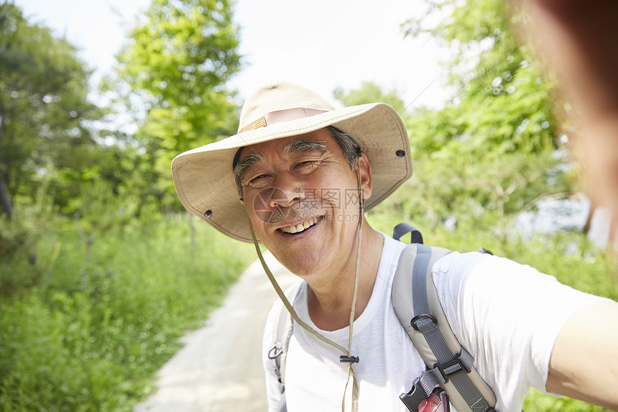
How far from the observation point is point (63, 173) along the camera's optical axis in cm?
885

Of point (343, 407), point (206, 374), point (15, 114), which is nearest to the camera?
point (343, 407)

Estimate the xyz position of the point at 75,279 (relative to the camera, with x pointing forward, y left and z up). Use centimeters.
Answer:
(519, 402, -127)

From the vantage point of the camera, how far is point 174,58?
16.6 ft

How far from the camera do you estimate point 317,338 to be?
1261mm

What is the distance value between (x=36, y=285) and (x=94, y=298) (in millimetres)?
952

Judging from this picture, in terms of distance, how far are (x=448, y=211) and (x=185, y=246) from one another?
20.8 ft

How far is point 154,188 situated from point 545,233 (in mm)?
8501

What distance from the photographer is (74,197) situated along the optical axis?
8258 millimetres

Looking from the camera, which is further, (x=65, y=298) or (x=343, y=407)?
(x=65, y=298)

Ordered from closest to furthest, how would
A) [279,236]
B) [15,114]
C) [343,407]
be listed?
[343,407]
[279,236]
[15,114]

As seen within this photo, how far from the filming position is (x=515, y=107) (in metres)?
2.89

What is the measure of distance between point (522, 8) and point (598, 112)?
13cm

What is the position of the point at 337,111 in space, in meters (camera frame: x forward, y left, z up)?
(1.17, -0.11, 0.37)

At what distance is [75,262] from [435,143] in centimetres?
699

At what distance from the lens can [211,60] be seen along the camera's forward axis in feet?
18.1

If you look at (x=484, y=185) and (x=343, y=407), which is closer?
(x=343, y=407)

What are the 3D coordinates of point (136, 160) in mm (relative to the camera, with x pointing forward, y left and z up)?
(9039, 5176, 1361)

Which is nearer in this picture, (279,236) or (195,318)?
(279,236)

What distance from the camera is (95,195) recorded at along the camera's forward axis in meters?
5.55

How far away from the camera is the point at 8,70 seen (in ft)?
18.9

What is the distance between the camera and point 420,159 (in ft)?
16.6

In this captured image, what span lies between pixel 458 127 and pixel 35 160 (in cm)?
858
